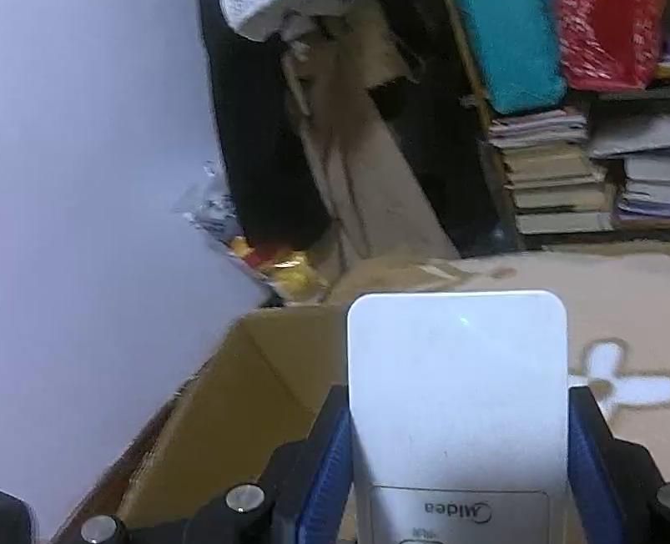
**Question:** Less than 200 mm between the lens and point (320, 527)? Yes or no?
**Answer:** Yes.

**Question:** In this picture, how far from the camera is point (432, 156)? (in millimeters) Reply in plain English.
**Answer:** Point (432, 156) appears at a camera distance of 1121 mm.

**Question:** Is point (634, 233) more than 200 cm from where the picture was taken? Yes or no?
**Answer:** No.

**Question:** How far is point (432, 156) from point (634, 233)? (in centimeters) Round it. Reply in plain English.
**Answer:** Going straight from point (432, 156) to point (634, 233) covers 48 cm.

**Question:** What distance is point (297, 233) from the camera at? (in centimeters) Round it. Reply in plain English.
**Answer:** The distance from the camera to point (297, 233) is 109 cm.

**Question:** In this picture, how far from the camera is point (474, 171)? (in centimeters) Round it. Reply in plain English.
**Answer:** Point (474, 171) has a depth from the camera of 110 cm.

